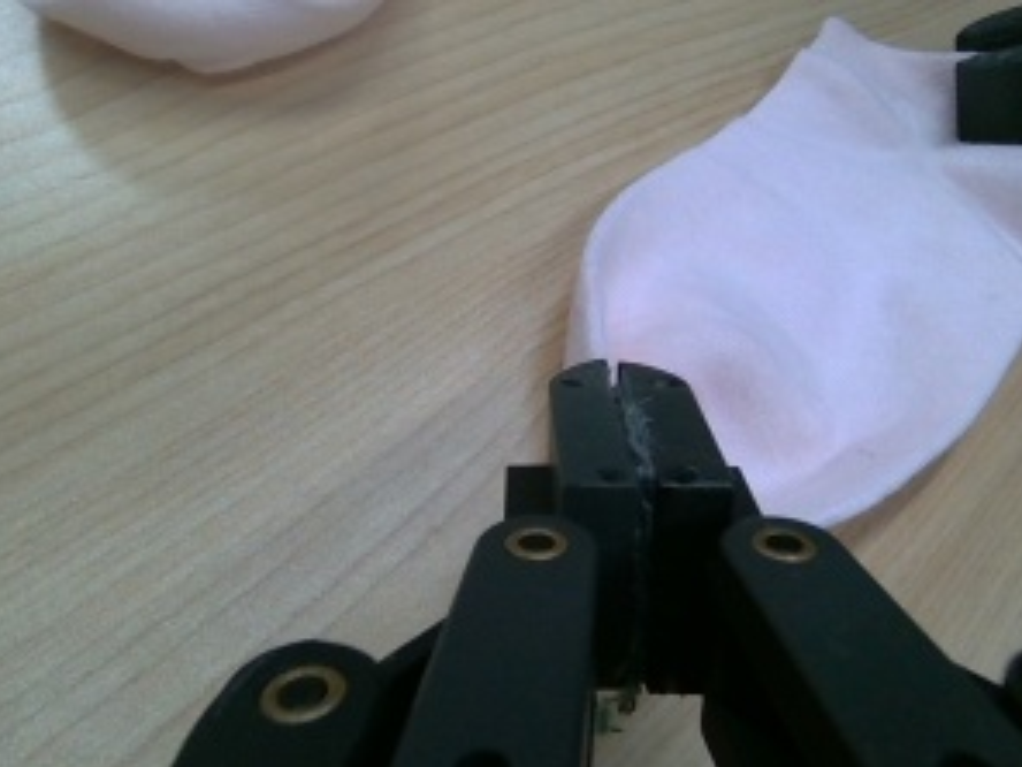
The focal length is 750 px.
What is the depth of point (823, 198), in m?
0.167
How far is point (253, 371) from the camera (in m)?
0.115
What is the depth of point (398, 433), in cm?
11.6
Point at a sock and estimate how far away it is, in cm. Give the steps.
Pixel: (830, 267)
Opposite edges: (721, 128), (996, 386)
Span in the image = √((996 - 721)² + (386 - 128)²) = 377 px
Physical span ≈ 8.1 cm
Distance = focal length × physical span / span in the image = 750 × 8.1 / 377 = 16.1 cm
